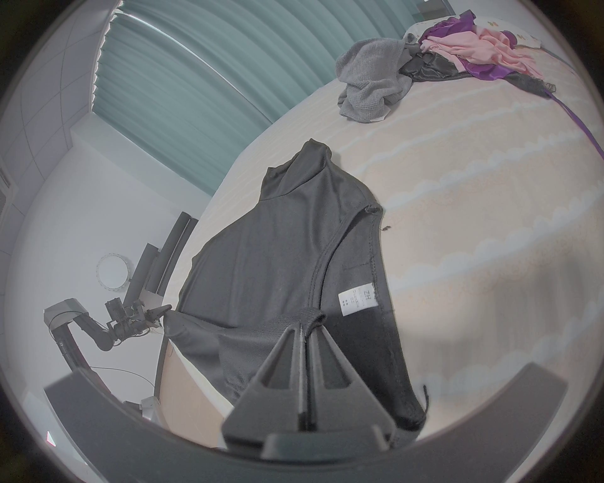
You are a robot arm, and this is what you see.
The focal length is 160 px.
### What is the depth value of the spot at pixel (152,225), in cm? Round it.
That's 174 cm.

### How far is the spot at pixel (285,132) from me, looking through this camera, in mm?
Depth: 600 mm.

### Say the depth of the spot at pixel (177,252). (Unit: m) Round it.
I'd estimate 1.88 m.

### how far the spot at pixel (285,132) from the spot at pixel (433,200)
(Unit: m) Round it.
The distance is about 0.66 m.

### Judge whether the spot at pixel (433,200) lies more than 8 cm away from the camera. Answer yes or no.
yes

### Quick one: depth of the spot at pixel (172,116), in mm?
The depth is 1297 mm.

